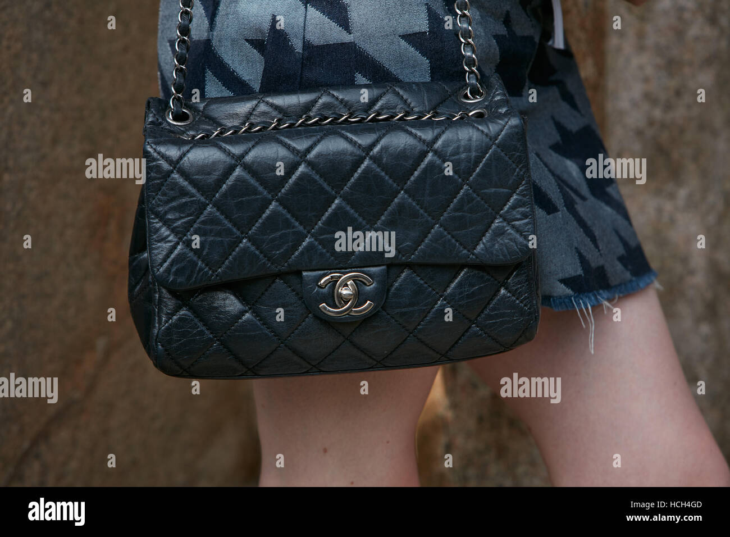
Please tell me how long the bag flap is. Tell me briefly.
I'd say 294 mm.

How about the cc logo turnlock clasp, does it exceed 60 mm across? Return a boolean.
false

Please compute the straight-line distance between the cc logo turnlock clasp at (345, 294) and the bag flap at (336, 185). Tell me briefly.
85 mm

camera to the bag flap distance pls
Tell me briefly.
It's about 768 mm away.

